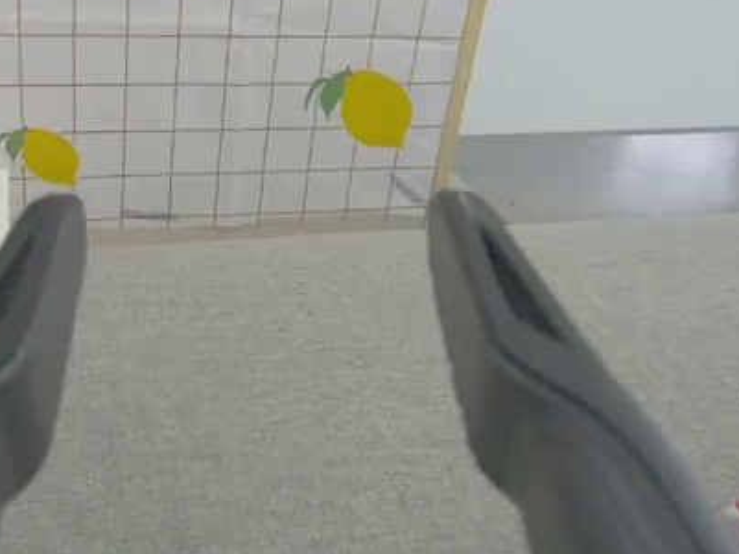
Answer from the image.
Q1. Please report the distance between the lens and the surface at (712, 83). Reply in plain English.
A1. The surface at (712, 83) appears at a camera distance of 1326 mm.

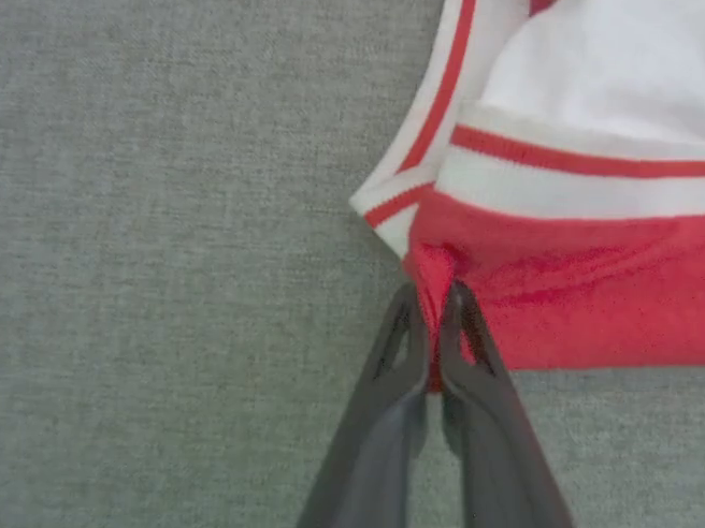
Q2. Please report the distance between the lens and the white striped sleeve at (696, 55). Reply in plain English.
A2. The white striped sleeve at (696, 55) appears at a camera distance of 110 mm.

